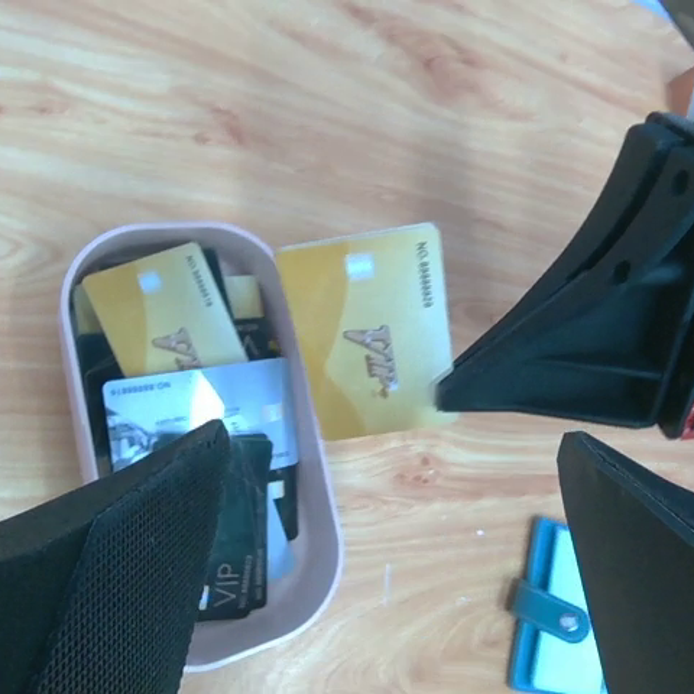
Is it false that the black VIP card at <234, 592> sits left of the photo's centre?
No

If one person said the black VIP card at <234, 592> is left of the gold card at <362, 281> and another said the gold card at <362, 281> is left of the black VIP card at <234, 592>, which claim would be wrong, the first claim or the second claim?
The second claim

